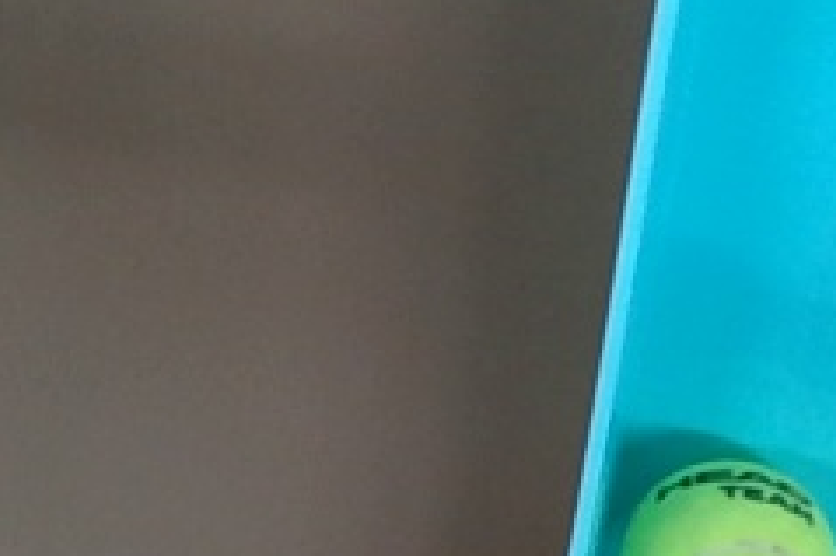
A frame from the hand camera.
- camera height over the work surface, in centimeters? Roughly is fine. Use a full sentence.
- The camera is 36 cm above the work surface.
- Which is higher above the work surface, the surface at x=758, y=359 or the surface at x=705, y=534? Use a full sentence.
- Of the surface at x=758, y=359 and the surface at x=705, y=534, the surface at x=705, y=534 is higher.
